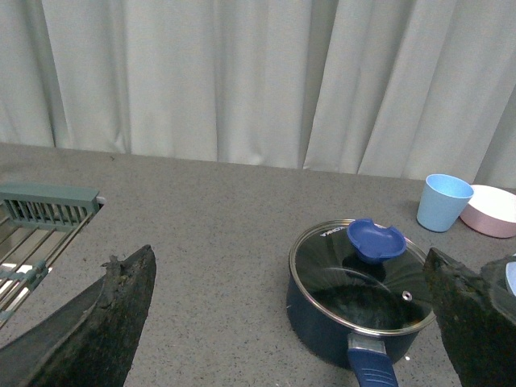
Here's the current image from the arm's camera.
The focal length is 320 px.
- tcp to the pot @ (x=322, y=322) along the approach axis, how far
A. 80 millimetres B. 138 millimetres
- B
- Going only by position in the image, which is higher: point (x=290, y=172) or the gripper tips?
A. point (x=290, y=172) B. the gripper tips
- A
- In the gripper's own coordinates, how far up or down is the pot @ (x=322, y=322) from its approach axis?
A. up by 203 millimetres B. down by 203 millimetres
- B
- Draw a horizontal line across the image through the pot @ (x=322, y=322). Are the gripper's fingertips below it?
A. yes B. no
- B
